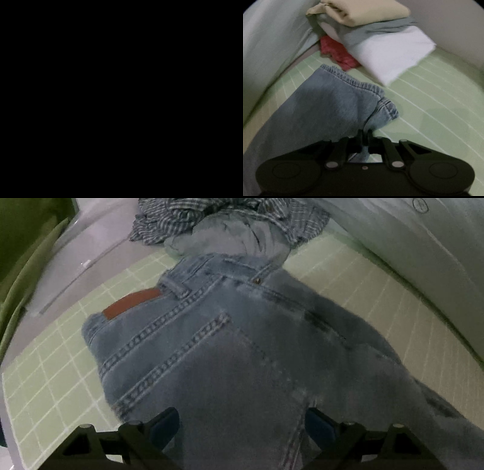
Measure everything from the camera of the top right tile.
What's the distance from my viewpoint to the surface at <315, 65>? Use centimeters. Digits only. 34.5
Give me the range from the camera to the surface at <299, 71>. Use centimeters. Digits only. 35.1
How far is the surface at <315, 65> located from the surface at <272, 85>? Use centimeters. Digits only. 22.1
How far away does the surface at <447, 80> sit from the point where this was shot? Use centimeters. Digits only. 22.0
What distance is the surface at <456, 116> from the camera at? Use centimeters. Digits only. 16.7
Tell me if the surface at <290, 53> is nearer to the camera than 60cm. yes
